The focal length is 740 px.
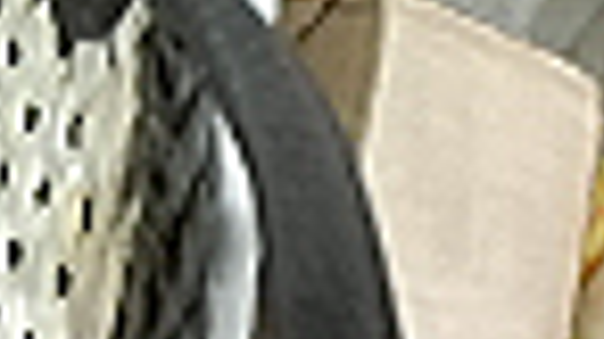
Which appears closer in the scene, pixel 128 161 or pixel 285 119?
pixel 285 119

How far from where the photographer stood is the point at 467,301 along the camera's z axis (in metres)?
0.17

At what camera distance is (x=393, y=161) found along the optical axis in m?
0.16

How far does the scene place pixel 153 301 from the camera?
0.11 m

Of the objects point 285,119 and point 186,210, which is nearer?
point 285,119

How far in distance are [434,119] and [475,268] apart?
0.117ft

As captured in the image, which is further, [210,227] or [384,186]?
[384,186]

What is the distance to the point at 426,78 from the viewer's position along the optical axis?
0.536 ft

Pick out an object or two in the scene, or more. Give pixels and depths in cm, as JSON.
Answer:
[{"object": "woven basket", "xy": [12, 128], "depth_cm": 16.2}]

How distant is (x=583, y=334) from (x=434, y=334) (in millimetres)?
100

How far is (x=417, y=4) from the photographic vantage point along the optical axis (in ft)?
0.53

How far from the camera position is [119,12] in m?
0.12

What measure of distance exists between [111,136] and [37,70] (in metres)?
0.04

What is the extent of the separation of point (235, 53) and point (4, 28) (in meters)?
0.11

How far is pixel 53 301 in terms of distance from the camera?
0.14 metres

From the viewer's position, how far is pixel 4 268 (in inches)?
6.42

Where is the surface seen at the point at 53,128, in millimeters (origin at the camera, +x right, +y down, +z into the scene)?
(-50, -8, 144)

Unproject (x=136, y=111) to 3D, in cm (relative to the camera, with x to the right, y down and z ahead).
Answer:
(-2.6, -0.9, 11.6)
